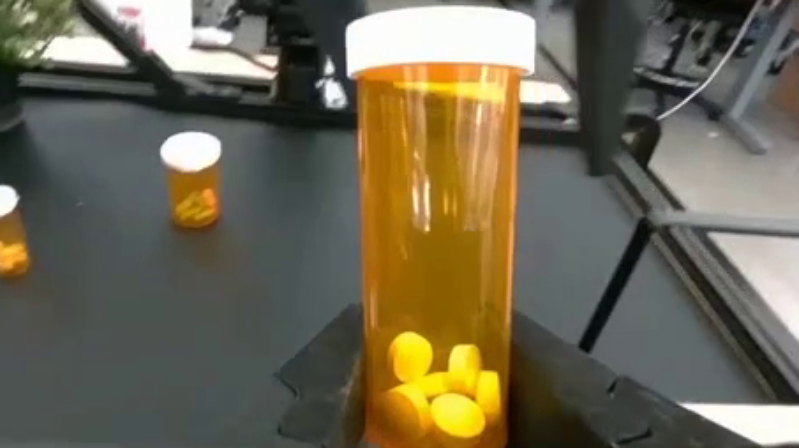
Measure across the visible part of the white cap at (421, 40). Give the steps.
Real size ≈ 2.7 cm
Edge pixels: (346, 41), (535, 39)
Size in pixels = √((535 − 346)² + (41 − 39)²) = 189 px
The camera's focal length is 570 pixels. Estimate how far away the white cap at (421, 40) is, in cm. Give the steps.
Distance from the camera = focal length × real size / size in pixels = 570 × 2.7 / 189 = 8.1 cm
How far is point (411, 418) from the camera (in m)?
0.082
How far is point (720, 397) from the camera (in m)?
0.406
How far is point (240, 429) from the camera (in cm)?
6.1
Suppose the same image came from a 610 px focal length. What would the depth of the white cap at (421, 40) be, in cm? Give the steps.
Distance from the camera = focal length × real size / size in pixels = 610 × 2.7 / 189 = 8.7 cm
